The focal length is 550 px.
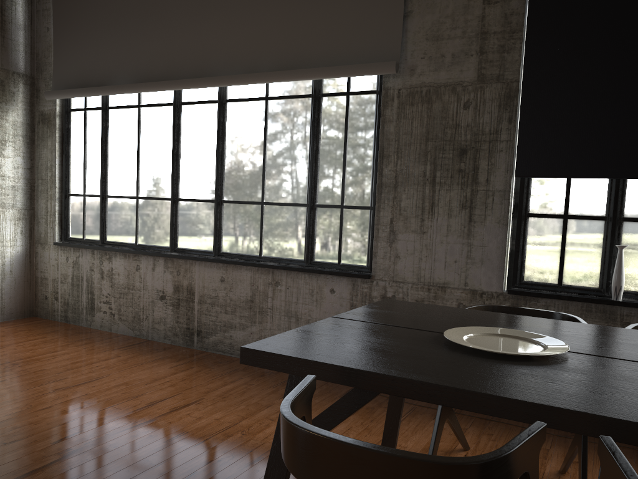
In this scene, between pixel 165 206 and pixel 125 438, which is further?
pixel 165 206

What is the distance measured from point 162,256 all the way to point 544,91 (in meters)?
4.08

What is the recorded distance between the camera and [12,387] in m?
4.49

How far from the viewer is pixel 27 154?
22.7ft

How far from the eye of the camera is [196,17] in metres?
5.67

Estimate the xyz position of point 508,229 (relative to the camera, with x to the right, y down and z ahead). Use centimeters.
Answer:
(152, -22, 442)

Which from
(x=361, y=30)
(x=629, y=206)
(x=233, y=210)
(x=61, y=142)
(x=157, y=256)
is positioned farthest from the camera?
(x=61, y=142)

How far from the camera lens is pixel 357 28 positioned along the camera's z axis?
4.86 metres

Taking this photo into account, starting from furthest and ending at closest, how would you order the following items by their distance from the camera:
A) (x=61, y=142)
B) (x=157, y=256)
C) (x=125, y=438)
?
(x=61, y=142)
(x=157, y=256)
(x=125, y=438)

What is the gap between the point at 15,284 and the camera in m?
6.92

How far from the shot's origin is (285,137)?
5.42m

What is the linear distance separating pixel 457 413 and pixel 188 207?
350cm

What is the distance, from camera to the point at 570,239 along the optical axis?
4.28 metres

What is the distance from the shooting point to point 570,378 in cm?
197

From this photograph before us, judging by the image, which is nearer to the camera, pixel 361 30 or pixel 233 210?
pixel 361 30

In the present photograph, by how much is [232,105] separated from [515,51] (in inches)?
110

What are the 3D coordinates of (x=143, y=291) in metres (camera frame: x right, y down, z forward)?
(-1.99, 0.39, 6.26)

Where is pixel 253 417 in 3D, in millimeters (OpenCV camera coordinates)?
(-488, 1187, 4097)

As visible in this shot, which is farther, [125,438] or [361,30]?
[361,30]

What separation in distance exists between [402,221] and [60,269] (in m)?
4.50

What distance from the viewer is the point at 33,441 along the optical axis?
3520 millimetres

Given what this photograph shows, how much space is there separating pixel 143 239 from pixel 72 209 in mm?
1244

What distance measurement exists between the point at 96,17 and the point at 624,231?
5889 millimetres
